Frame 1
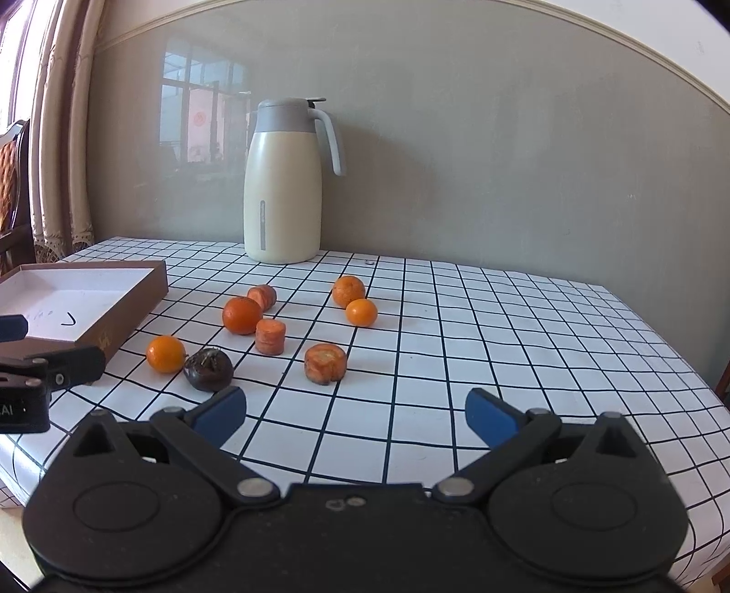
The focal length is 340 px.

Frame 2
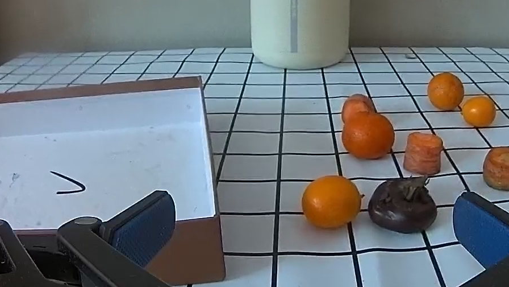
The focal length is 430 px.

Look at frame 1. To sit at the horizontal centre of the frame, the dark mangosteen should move right.
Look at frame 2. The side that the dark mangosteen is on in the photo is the right.
